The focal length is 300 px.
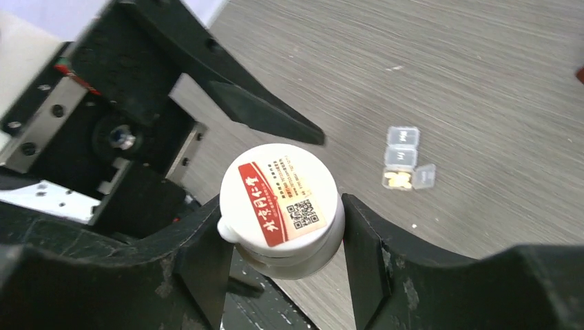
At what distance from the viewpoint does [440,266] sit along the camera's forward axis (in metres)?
0.052

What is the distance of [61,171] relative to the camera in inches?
5.72

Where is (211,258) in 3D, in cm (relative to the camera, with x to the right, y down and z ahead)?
(-2.8, 3.2, 10.2)

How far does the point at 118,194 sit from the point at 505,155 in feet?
1.375

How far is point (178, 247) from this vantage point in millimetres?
79

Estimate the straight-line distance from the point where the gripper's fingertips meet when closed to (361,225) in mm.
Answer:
53

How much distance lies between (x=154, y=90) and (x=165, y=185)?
5.8cm

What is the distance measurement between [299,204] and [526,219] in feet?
1.218

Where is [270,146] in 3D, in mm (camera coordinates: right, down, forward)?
(-8, -7, 107)

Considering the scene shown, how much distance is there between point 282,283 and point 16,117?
0.389 meters

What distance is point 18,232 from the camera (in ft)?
0.372

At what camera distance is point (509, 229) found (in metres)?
0.350

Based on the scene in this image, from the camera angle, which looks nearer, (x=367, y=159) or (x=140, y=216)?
(x=140, y=216)

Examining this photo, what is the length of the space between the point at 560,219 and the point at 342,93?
32.3 cm

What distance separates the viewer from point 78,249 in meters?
0.124

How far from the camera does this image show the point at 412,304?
0.202 ft

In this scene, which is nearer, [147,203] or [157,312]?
[157,312]

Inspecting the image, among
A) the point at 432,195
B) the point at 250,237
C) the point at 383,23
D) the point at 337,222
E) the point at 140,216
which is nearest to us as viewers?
the point at 250,237

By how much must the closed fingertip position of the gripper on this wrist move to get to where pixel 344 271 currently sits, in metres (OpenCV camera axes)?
(0.074, 0.130, 0.264)

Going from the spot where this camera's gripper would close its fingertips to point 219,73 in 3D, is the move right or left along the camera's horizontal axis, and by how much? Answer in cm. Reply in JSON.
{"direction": "left", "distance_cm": 3.6}

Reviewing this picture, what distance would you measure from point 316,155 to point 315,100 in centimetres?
9.7

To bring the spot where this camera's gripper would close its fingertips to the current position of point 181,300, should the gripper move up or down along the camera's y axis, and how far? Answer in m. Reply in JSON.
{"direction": "down", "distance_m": 0.017}

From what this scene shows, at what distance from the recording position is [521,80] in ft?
1.264

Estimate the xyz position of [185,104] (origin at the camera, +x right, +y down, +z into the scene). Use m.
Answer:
(-0.230, -0.132, 0.631)

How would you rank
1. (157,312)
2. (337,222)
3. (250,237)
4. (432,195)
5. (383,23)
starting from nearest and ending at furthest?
1. (157,312)
2. (250,237)
3. (337,222)
4. (432,195)
5. (383,23)

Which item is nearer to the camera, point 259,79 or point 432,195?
point 432,195

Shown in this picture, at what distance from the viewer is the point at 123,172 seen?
0.521 ft
